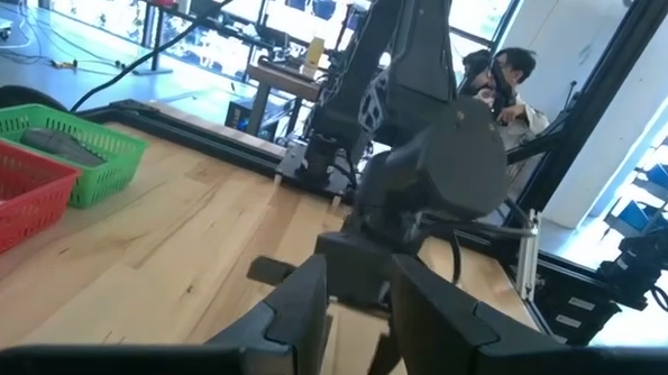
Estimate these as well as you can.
- need to line the fingers up with the green tray near (104, 179), which way, left or right?
= left
- need to line the fingers up with the red tray near (21, 218), which way, left or right?
= left
- What is the distance between the camera and the red tray near (21, 218) in centimeters? No need to be exact. Digits only.
= 30
